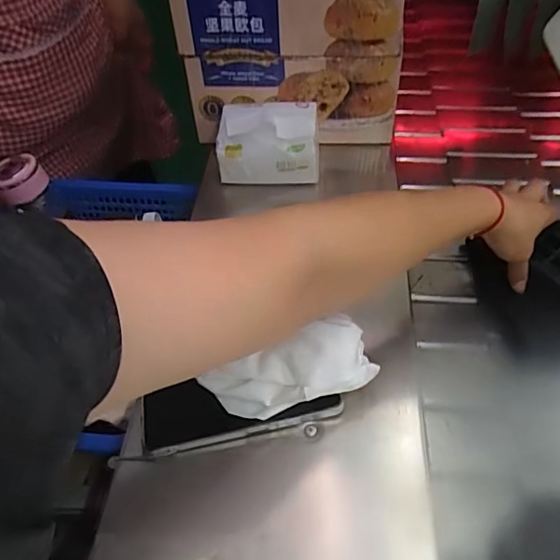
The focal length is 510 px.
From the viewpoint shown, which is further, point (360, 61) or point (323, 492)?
point (360, 61)

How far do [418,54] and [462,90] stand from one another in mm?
143

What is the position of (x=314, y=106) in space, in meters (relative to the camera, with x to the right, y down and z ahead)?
(0.044, -0.221, 0.654)

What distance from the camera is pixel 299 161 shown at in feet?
2.019

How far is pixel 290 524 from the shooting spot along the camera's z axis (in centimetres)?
38.3

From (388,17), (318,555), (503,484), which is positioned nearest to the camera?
(318,555)

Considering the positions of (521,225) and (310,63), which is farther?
(310,63)

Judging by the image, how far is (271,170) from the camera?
62.7cm

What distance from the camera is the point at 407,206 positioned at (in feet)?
1.251

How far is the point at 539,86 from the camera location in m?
0.866

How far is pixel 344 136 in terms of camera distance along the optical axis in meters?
0.703

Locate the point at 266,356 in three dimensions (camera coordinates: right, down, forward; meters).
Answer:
(-0.010, 0.062, 0.417)

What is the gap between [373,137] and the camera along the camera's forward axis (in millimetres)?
701

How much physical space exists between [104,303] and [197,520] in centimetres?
24.0

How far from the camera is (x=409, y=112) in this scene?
86.0 cm

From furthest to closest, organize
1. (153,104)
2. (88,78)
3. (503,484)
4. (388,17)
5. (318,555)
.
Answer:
(153,104), (88,78), (388,17), (503,484), (318,555)

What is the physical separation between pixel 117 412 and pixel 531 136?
71.6 cm

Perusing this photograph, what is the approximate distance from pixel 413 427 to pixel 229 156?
0.376 m

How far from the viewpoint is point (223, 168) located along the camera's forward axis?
63.7 cm

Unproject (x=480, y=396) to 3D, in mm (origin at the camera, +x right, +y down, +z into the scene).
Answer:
(193, 112, 490)

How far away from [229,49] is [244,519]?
51.5cm

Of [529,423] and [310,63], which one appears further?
[310,63]

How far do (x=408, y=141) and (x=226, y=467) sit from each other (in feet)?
2.064
